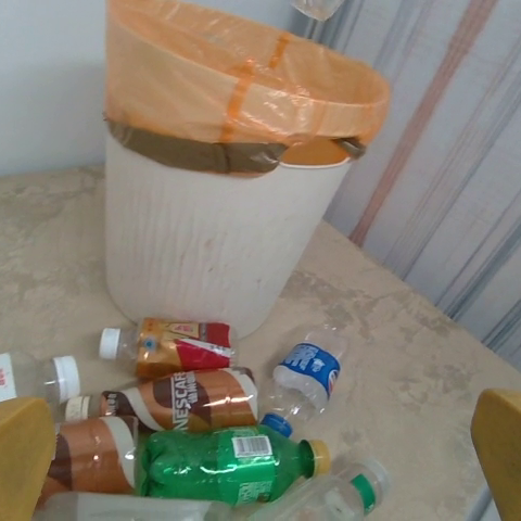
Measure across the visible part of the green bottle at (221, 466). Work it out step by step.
True size ~ 16.0 cm
Opposite edges: (142, 471), (329, 461)
Apparent size = sqrt((329 - 142)**2 + (471 - 461)**2) = 187 px
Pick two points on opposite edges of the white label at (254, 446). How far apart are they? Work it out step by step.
True size ~ 3.1 cm
Opposite edges: (234, 448), (271, 445)
Apparent size = sqrt((271 - 234)**2 + (448 - 445)**2) = 37 px
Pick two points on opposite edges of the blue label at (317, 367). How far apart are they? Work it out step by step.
True size ~ 5.6 cm
Opposite edges: (292, 350), (336, 380)
Apparent size = sqrt((336 - 292)**2 + (380 - 350)**2) = 53 px
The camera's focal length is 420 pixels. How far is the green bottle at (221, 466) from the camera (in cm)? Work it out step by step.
Depth = focal length * true size / apparent size = 420 * 16.0 / 187 = 35.9 cm
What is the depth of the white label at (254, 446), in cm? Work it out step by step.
Depth = focal length * true size / apparent size = 420 * 3.1 / 37 = 35.2 cm
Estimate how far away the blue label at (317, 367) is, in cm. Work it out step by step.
Depth = focal length * true size / apparent size = 420 * 5.6 / 53 = 44.4 cm
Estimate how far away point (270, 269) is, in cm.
43.2
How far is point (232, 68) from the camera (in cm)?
28.4
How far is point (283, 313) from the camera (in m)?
0.57
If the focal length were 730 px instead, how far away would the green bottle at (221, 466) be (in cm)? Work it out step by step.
Depth = focal length * true size / apparent size = 730 * 16.0 / 187 = 62.5 cm
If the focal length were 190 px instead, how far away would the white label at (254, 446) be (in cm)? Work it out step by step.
Depth = focal length * true size / apparent size = 190 * 3.1 / 37 = 15.9 cm
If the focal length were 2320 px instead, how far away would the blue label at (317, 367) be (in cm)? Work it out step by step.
Depth = focal length * true size / apparent size = 2320 * 5.6 / 53 = 245.1 cm
